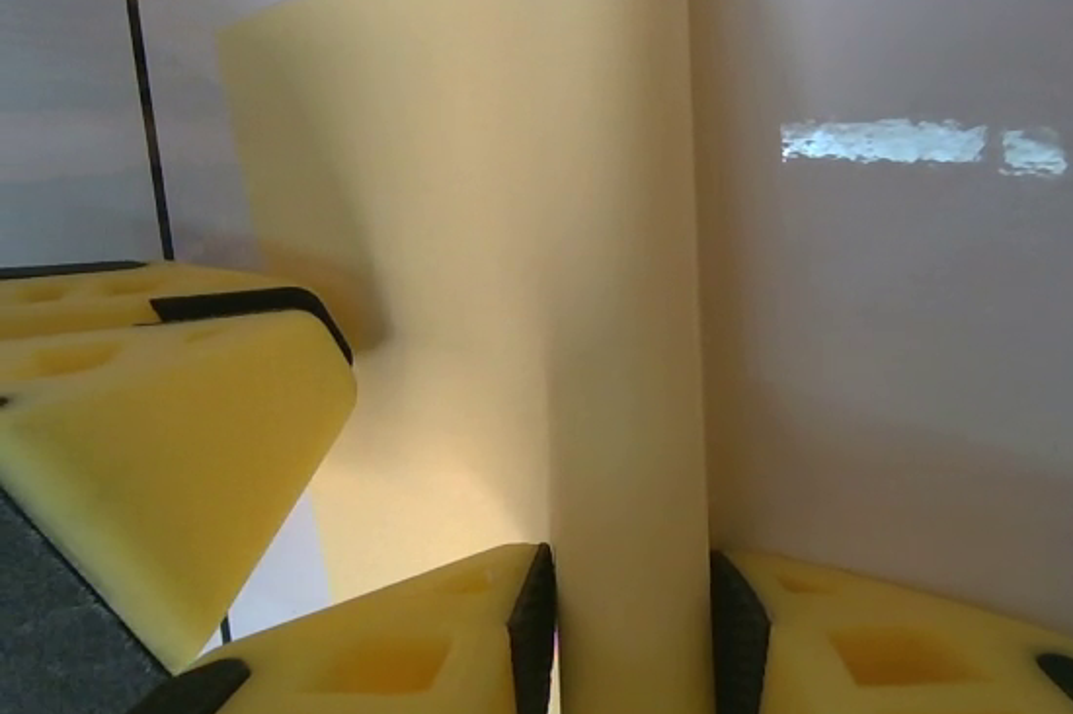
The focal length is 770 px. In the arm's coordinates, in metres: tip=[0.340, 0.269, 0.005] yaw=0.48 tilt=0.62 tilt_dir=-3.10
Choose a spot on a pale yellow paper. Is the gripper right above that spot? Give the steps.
Pale yellow paper: pixel (465, 149)
Spot straight below the gripper: (640, 579)
Offset right in the image ≈ -0.018 m
Offset up in the image ≈ 0.051 m
Image right, in the arm's axes = (cos(yaw), sin(yaw)) = (cos(0.48), sin(0.48)) = (0.887, 0.462)
Image up, in the arm's axes = (-sin(yaw), cos(yaw)) = (-0.462, 0.887)
Move = offset right × image right + offset up × image up = -0.018 × (0.887, 0.462) + 0.051 × (-0.462, 0.887) = (-0.040, 0.037) m
Target = tip + move = (0.340, 0.269) + (-0.040, 0.037) = (0.300, 0.306) m
Length of the move = √((-0.040)² + 0.037²) = 0.054 m
Lined up (within 0.02 m)? 0.054 ≥ 0.02, so no
